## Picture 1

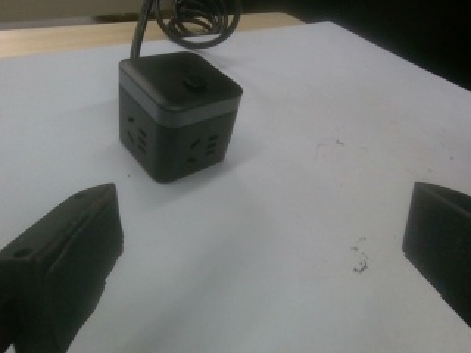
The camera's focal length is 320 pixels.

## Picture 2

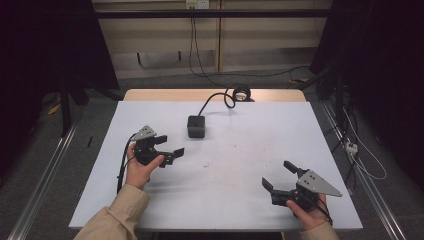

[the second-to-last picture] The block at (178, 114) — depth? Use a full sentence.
Measured from the camera, the block at (178, 114) is 17.0 centimeters away.
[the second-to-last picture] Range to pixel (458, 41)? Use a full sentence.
From the look of it, pixel (458, 41) is 53.5 centimeters from the camera.
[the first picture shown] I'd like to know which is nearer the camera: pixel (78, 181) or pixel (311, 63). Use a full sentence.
Of pixel (78, 181) and pixel (311, 63), nearest the camera position is pixel (78, 181).
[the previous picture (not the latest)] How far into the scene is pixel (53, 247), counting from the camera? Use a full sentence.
Looking through the camera, pixel (53, 247) is about 6.2 centimeters away.
